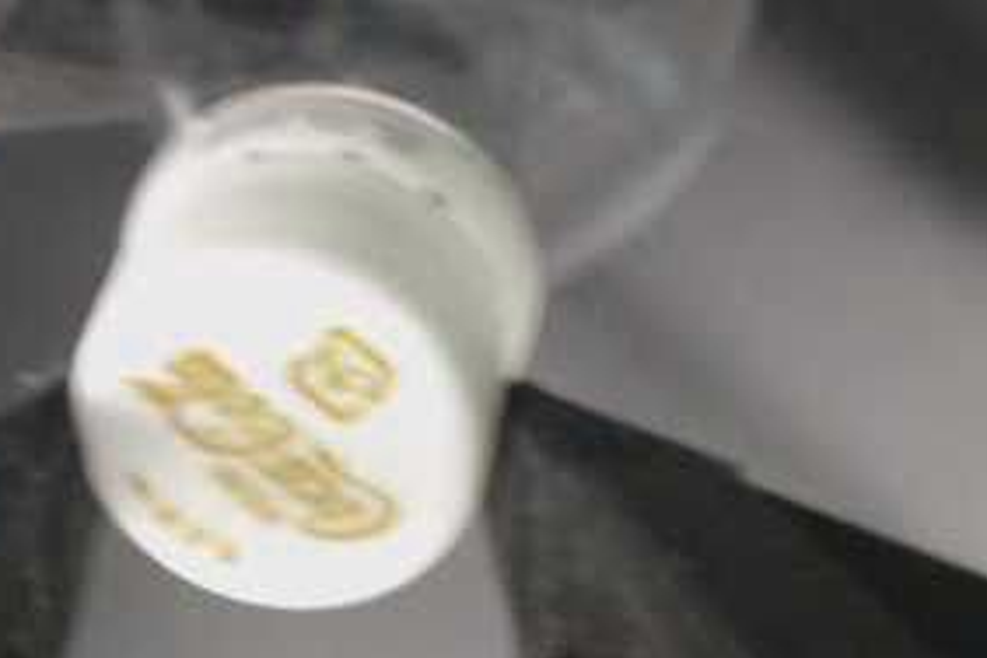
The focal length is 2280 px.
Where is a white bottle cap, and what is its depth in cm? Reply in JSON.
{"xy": [306, 341], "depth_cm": 15.3}
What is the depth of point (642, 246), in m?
0.362
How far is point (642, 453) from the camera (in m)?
0.132
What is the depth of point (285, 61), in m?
0.206
